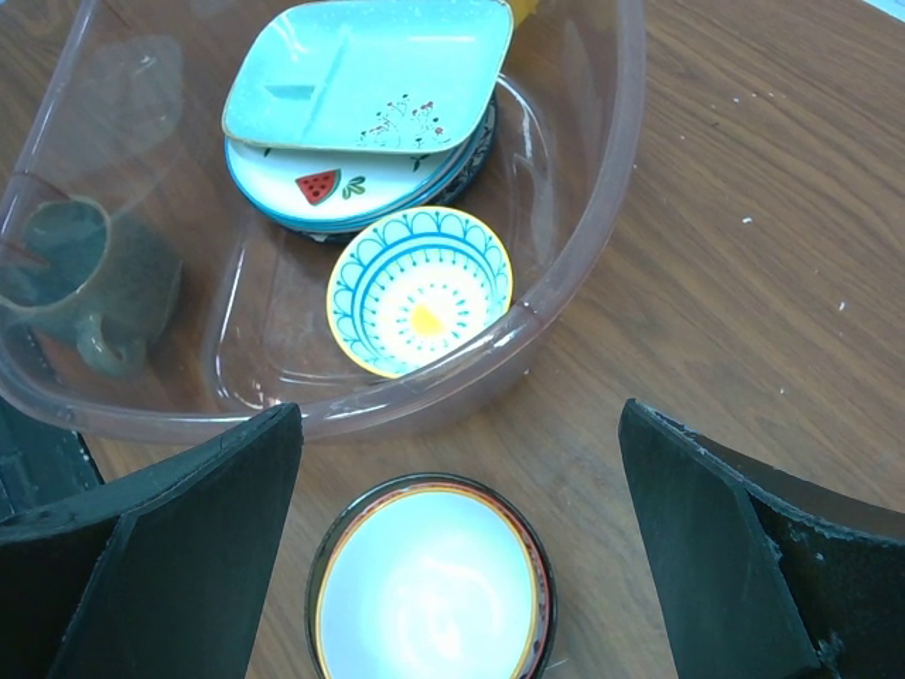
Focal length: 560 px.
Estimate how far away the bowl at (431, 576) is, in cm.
28.7
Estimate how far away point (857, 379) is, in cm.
34.8
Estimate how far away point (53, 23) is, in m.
0.60
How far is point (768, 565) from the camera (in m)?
0.08
